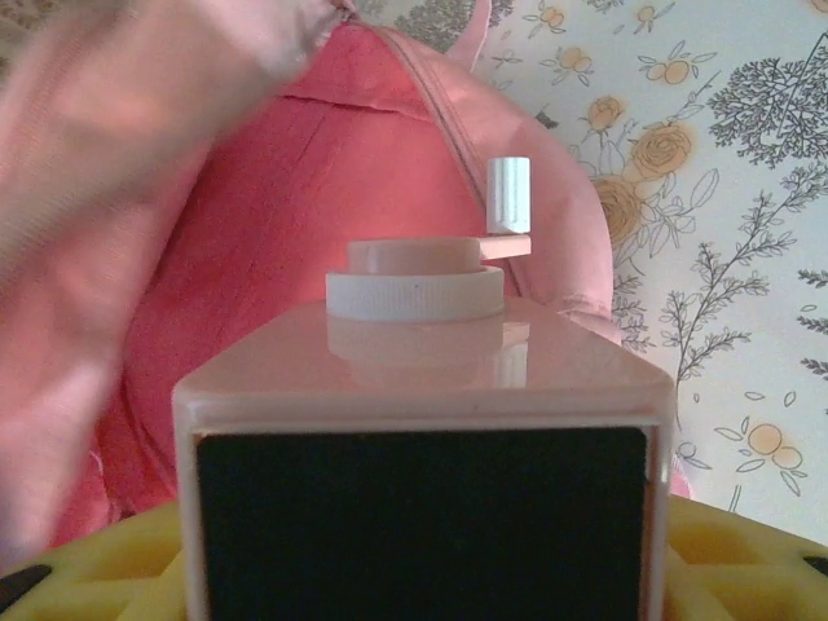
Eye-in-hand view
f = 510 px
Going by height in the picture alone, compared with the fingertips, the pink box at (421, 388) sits higher.
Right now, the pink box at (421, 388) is 2 in from the gripper tips.
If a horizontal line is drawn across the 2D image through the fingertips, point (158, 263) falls above it.
